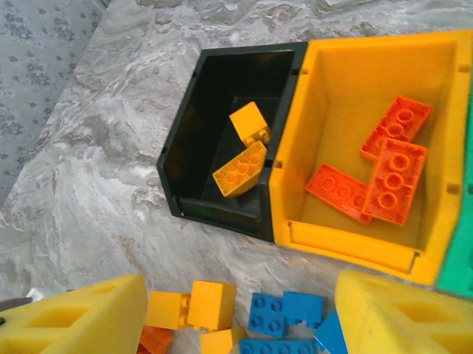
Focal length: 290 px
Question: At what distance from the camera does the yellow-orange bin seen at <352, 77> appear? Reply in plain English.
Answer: The depth is 27.2 centimeters.

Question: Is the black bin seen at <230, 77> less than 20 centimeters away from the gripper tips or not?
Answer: No.

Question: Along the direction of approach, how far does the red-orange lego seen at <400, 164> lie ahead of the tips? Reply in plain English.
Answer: Approximately 14.2 centimeters.

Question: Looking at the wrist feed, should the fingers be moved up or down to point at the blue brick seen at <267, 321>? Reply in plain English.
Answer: Shift down, then it points at the blue brick seen at <267, 321>.

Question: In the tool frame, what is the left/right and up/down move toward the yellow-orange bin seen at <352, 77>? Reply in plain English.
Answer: It needs 10.8 centimeters right and 4.2 centimeters up.

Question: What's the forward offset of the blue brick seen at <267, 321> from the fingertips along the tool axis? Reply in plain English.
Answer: The blue brick seen at <267, 321> is 10.0 centimeters ahead.

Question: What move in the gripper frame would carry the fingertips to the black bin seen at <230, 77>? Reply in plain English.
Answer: Using the gripper's own axes, the move from the fingertips to the black bin seen at <230, 77> is 0.8 centimeters left, 3.4 centimeters up and 28.2 centimeters forward.

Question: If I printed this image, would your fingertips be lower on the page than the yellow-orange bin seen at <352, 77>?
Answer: Yes.

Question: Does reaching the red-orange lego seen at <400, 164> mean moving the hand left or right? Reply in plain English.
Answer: Right, as far as I can tell.

